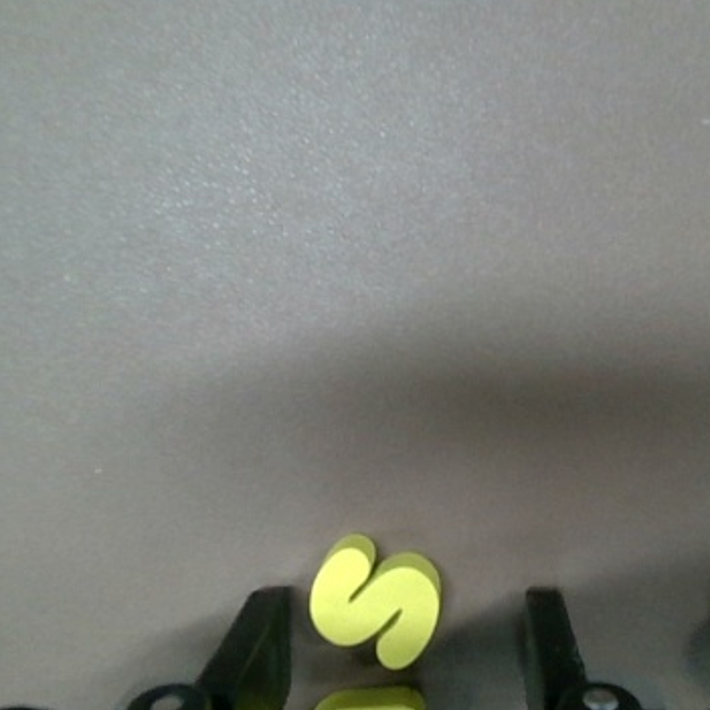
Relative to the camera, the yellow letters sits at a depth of 0.15 metres.
